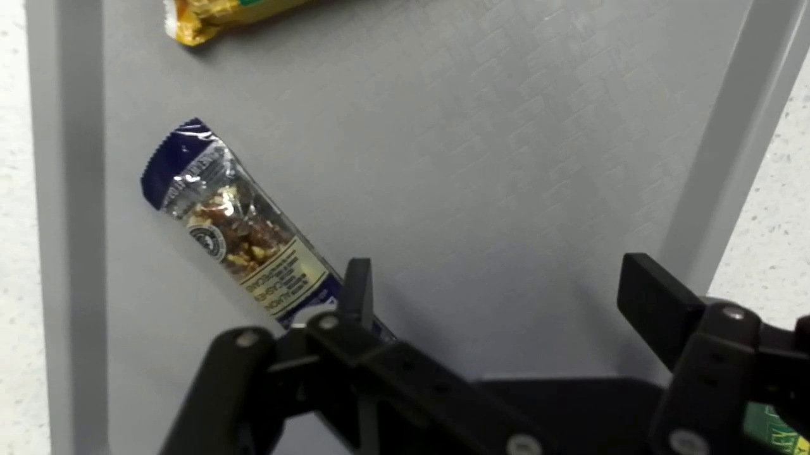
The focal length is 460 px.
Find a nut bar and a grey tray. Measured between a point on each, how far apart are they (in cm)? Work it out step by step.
Nut bar: at (198, 185), depth ≈ 20.0 cm
Grey tray: at (468, 134), depth ≈ 20.9 cm
Offset across the image ≈ 12.1 cm
Depth offset = 20.9 - 20.0 = 0.9 cm
Straight-line distance = √(offset across the image² + depth offset²) = √(12.1² + 0.9²) = 12.1 cm
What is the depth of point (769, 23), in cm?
19.2
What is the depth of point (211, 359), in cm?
9.9
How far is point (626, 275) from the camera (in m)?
0.155
